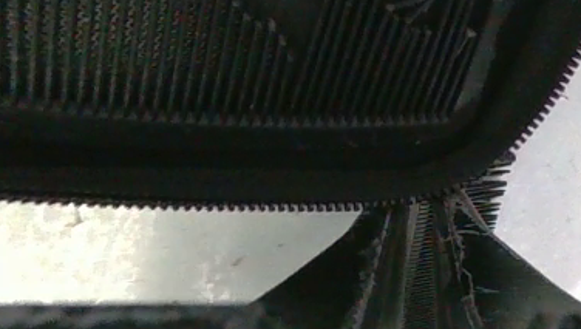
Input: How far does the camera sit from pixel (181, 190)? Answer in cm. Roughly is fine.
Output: 11 cm from the camera.
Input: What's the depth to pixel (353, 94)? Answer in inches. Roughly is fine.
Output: Its depth is about 4 in.
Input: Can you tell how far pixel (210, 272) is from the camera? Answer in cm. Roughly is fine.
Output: I'd estimate 16 cm.
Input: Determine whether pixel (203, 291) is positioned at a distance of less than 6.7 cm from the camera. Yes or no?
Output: no
